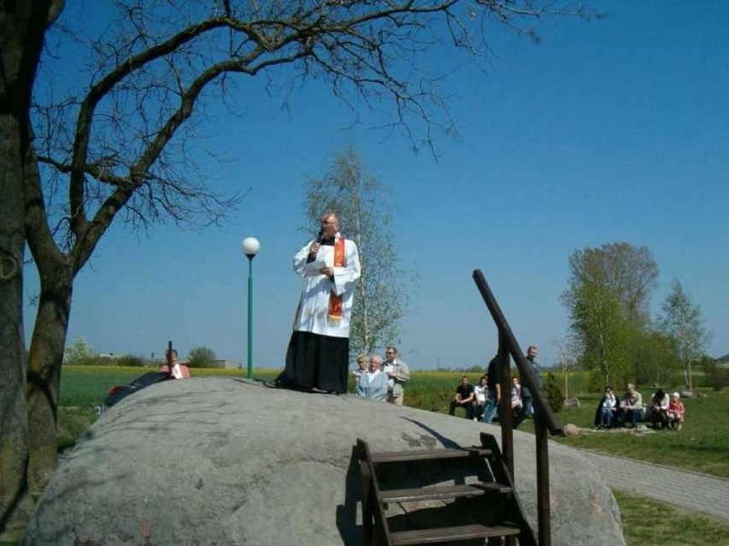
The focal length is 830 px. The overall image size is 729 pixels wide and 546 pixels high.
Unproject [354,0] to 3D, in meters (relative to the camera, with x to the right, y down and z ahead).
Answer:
(-0.14, -3.70, 11.27)

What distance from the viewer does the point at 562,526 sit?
19.3 feet

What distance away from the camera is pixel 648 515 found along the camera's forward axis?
9345mm

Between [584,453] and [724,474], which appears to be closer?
[724,474]

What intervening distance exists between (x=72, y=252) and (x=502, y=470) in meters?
6.92

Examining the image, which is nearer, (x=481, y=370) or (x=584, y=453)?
(x=584, y=453)

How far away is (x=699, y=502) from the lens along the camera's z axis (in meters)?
10.3

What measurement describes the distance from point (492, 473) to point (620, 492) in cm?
597

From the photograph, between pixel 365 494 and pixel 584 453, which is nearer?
pixel 365 494

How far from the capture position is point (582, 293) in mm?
50225

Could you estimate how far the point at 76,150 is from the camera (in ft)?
37.0

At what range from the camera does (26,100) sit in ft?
26.3

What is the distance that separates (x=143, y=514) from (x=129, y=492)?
17 centimetres

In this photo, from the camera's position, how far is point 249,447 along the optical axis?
18.2 feet

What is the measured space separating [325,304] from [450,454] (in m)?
2.45

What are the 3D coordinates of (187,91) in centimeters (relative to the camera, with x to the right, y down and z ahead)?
(-255, -260, 1194)

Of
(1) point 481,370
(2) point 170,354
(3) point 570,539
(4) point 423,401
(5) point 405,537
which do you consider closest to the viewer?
(5) point 405,537

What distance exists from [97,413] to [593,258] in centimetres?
4934

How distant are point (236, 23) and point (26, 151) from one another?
3.61 metres

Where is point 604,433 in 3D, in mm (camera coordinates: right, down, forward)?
(6223, 4167, 21566)

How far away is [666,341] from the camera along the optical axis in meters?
61.3

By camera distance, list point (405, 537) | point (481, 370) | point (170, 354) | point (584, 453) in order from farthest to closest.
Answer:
1. point (481, 370)
2. point (584, 453)
3. point (170, 354)
4. point (405, 537)

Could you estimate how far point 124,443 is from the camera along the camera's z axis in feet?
18.6
